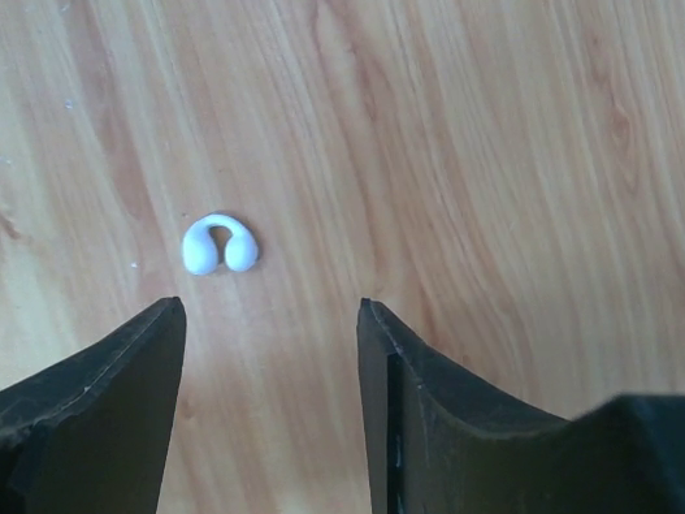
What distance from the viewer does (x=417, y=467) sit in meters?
0.07

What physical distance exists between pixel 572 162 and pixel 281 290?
11.3cm

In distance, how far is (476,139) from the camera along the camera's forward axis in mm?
200

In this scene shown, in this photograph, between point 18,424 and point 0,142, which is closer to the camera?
point 18,424

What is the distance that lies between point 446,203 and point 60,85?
0.514ft

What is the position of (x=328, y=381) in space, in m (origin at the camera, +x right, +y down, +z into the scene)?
(-0.006, 0.049, 0.221)

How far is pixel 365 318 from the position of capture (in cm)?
12.9

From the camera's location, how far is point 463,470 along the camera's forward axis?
5.2 centimetres

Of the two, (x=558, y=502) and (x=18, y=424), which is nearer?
(x=558, y=502)

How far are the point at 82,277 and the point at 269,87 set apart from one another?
0.11 m

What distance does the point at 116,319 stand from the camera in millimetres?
225

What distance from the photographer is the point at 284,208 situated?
0.21 m

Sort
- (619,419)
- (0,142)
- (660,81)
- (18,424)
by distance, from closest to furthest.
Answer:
1. (619,419)
2. (18,424)
3. (660,81)
4. (0,142)

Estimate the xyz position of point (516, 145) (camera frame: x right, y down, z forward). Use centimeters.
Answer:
(5.9, -3.9, 19.9)

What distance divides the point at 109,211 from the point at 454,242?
0.14 m

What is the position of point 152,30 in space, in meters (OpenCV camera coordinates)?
(-0.072, -0.085, 0.203)

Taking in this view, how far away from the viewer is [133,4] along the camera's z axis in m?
0.20

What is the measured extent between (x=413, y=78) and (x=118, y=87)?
0.11 m

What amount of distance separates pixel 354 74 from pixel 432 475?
16.4 cm

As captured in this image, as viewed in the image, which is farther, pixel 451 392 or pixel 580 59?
pixel 580 59

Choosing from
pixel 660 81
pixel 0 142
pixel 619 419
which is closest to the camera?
pixel 619 419

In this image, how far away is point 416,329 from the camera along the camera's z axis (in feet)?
0.70

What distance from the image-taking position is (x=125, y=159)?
213 mm
